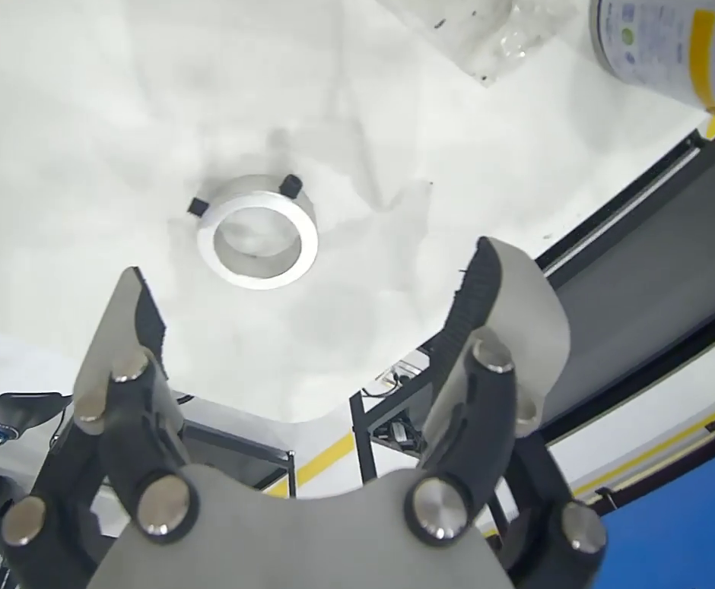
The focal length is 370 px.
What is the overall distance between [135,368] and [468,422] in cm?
7.1

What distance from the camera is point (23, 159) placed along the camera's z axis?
11.4cm

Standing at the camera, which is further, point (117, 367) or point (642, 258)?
point (642, 258)

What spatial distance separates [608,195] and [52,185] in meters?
0.240

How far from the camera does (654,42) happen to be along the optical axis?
96 mm

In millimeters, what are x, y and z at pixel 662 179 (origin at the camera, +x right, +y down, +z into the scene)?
(362, -135, 434)

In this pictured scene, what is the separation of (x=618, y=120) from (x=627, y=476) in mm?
2628

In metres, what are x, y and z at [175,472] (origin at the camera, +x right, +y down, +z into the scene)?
(-0.032, 0.031, 0.062)

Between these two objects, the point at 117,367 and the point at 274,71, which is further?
the point at 274,71

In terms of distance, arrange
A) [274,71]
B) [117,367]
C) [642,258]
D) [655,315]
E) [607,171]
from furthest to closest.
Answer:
1. [655,315]
2. [642,258]
3. [607,171]
4. [274,71]
5. [117,367]

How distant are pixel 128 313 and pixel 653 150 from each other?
21.2 centimetres

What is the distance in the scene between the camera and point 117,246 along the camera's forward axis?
0.147 metres

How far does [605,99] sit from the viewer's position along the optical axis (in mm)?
137

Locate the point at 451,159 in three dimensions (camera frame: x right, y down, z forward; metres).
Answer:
(0.037, -0.054, 0.145)

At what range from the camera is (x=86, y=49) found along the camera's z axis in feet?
0.313

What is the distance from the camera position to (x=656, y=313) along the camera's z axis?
60.3 cm

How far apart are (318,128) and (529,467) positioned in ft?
0.391

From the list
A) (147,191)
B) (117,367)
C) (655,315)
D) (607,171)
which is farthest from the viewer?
(655,315)

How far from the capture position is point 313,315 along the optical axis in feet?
0.637

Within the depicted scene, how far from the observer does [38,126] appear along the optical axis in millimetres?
108

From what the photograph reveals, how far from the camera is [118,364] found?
77 mm

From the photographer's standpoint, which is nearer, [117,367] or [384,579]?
[384,579]

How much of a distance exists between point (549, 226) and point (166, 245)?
0.179m
